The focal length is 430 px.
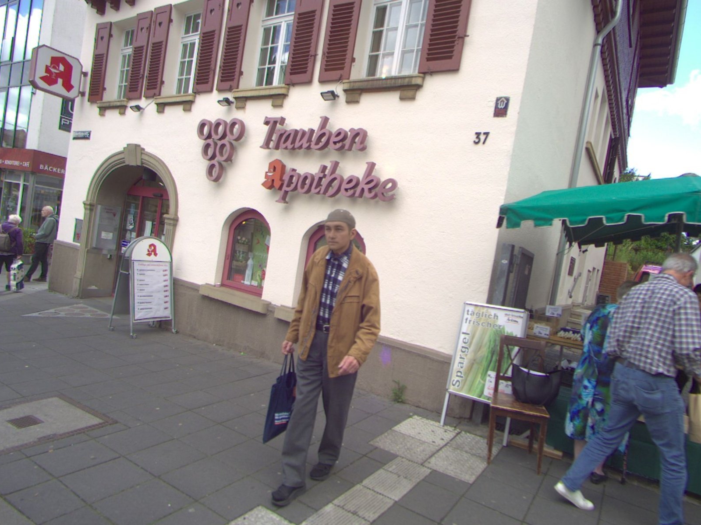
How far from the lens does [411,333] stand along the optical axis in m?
4.76

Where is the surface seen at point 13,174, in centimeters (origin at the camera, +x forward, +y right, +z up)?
(1626, -1211, 304)

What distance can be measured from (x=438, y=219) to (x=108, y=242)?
24.2 feet

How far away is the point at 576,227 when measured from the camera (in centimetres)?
308

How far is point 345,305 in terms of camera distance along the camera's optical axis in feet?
8.82

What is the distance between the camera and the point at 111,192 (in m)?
9.00

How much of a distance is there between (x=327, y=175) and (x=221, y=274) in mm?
2486

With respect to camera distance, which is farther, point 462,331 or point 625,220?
point 462,331

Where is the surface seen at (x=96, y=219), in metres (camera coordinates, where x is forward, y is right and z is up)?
(8.87, -5.05, 0.82)

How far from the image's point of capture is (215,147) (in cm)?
664

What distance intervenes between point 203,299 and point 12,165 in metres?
13.5

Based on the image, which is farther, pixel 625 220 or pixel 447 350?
pixel 447 350

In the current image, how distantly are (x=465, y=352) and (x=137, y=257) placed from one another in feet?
16.4

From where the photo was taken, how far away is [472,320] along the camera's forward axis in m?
4.23

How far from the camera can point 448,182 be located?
4.61 m

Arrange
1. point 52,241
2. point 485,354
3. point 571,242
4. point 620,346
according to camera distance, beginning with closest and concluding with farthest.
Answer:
1. point 620,346
2. point 485,354
3. point 571,242
4. point 52,241

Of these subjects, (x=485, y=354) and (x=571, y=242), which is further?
(x=571, y=242)

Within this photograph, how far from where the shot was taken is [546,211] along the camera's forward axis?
3229 millimetres

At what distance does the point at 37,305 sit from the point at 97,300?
112 cm

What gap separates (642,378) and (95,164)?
9718 millimetres

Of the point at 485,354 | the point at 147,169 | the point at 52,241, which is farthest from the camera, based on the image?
the point at 52,241

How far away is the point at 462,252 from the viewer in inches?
176

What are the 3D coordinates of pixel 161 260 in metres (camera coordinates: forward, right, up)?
(6.87, -2.94, 0.02)
